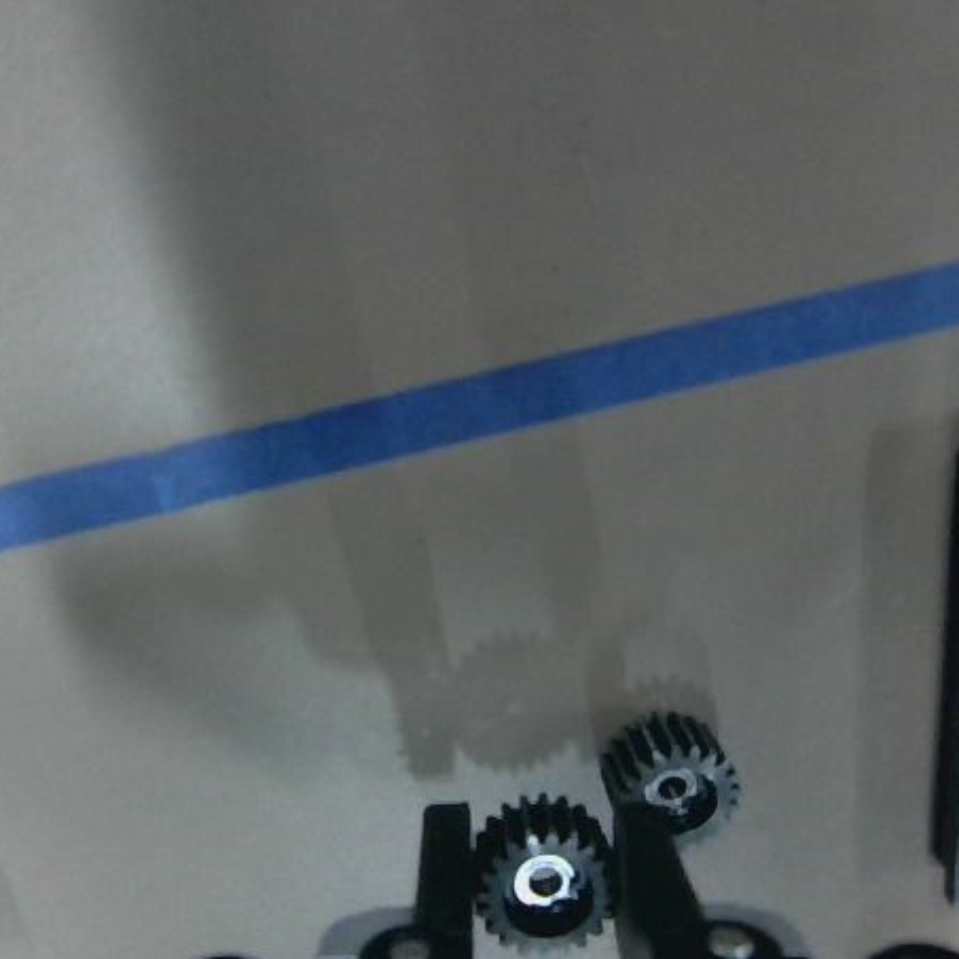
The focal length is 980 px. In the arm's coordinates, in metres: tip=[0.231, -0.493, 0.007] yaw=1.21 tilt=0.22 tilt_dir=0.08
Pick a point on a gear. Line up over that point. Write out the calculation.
Gear: pixel (540, 856)
Spot straight below the gripper: (541, 864)
Error right in the image ≈ -0.002 m
Error up in the image ≈ 0.008 m
Image right, in the arm's axes = (cos(yaw), sin(yaw)) = (cos(1.21), sin(1.21)) = (0.353, 0.936)
Image up, in the arm's axes = (-sin(yaw), cos(yaw)) = (-0.936, 0.353)
Move = error right * image right + error up * image up = -0.002 * (0.353, 0.936) + 0.008 * (-0.936, 0.353) = (-0.008, 0.001) m
New position = tip + move = (0.231, -0.493) + (-0.008, 0.001) = (0.223, -0.492) m
Distance to move = sqrt((-0.008)^2 + 0.001^2) = 0.008 m
Lined up already (within 0.02 m)? 0.008 < 0.02, so yes
